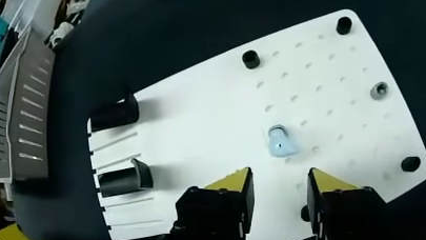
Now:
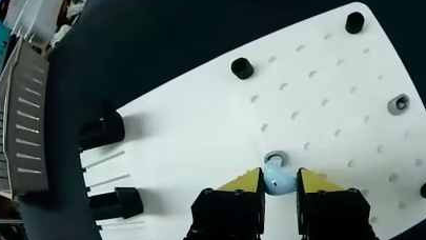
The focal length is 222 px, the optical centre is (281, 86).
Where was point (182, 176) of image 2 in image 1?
[193, 151]
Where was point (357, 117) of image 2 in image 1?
[345, 100]
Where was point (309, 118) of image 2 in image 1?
[306, 100]
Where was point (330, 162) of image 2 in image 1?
[323, 137]
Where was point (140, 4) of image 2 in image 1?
[154, 3]
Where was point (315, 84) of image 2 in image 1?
[310, 74]
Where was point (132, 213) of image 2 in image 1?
[146, 186]
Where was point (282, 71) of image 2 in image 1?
[283, 62]
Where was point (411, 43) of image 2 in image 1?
[391, 43]
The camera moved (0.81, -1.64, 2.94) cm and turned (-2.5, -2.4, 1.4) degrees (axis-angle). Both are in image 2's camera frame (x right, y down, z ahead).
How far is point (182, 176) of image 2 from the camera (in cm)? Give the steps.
Same point in image 1: (193, 151)
Lens distortion: too large to triangulate
Depth ≈ 13.3 cm
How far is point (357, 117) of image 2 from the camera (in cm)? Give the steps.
Same point in image 1: (345, 100)
Lens distortion: small
Without the rotation = (345, 100) rotated by (2.5, 2.4, -1.4) degrees = (355, 89)
Parallax in y = 89 - 117 = -28 px
Pixels from centre = 89 - 86 = 3 px
Depth = (focal length · move down - pixels from centre · move ahead) / parallax = (222 · (-1.64) - 3 · 2.94) / (-28) = (-364.08 - 8.82) / (-28) = -372.9 / (-28) = 13.3 cm
